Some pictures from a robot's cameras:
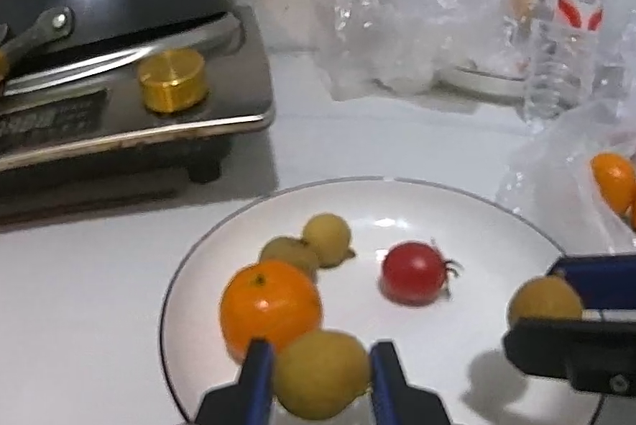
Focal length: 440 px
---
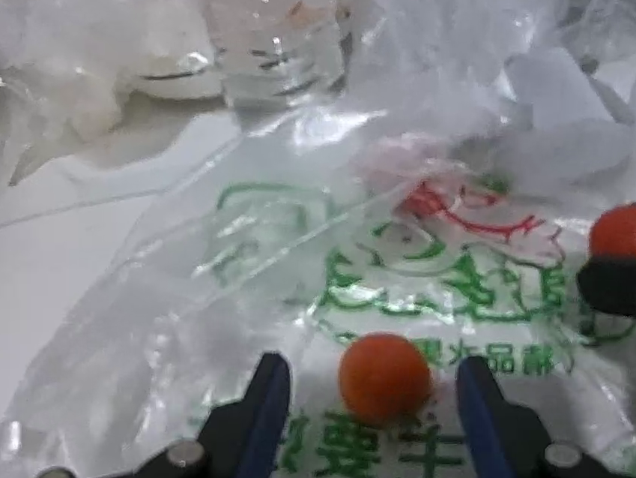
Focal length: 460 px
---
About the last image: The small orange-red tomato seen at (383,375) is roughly 0.029 m across.
